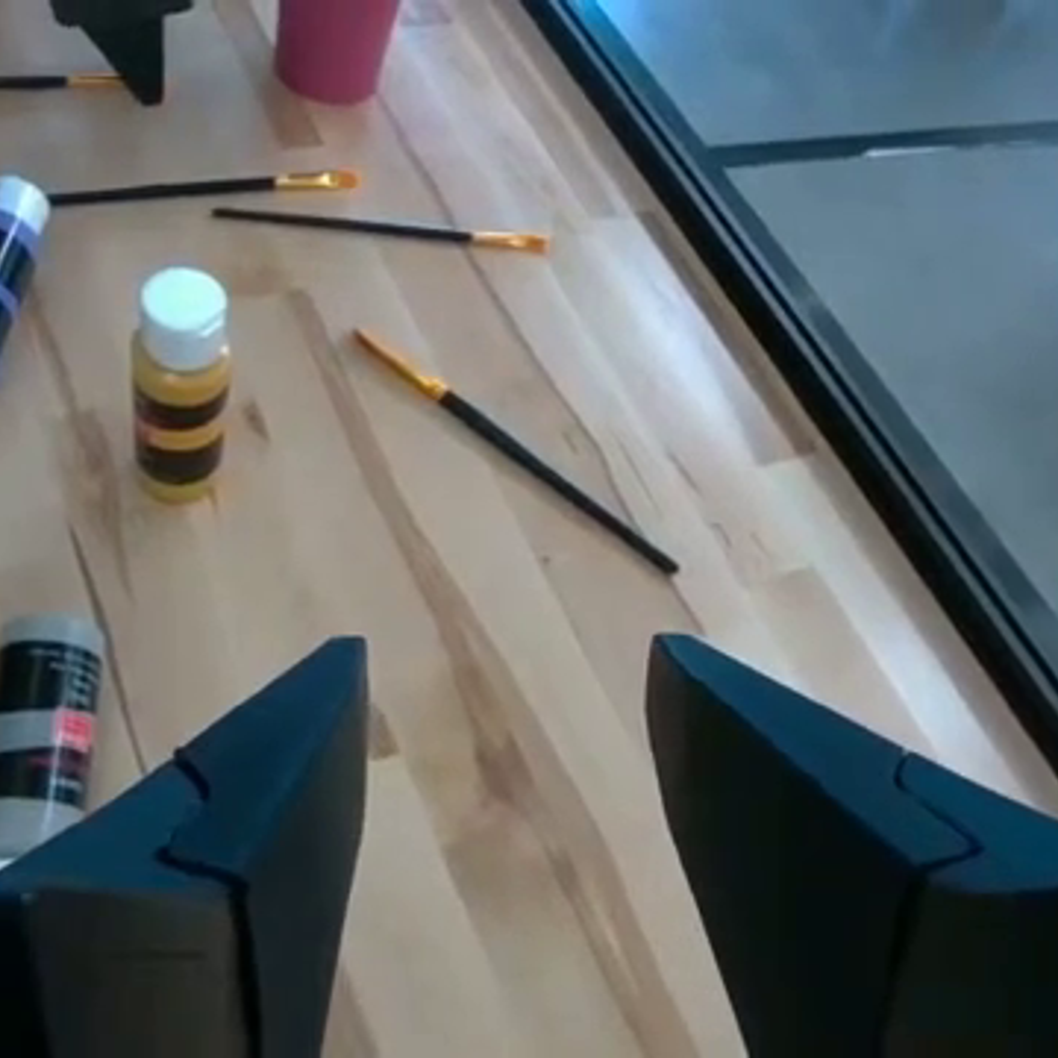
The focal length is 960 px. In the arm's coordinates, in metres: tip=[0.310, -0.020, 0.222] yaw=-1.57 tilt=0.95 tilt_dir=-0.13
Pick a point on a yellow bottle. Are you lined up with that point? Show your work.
Yellow bottle: at (180, 383)
Spot straight below the gripper: (334, 976)
Error right in the image: about -0.070 m
Error up in the image: about 0.168 m
Image right, in the arm's axes = (cos(yaw), sin(yaw)) = (cos(-1.57), sin(-1.57)) = (0.001, -1.000)
Image up, in the arm's axes = (-sin(yaw), cos(yaw)) = (1.000, 0.001)
Move = error right * image right + error up * image up = -0.070 * (0.001, -1.000) + 0.168 * (1.000, 0.001) = (0.168, 0.070) m
Goal = tip + move = (0.310, -0.020) + (0.168, 0.070) = (0.478, 0.050) m
Length of the move = sqrt(0.168^2 + 0.070^2) = 0.182 m
Lined up (within 0.02 m)? 0.182 >= 0.02, so no
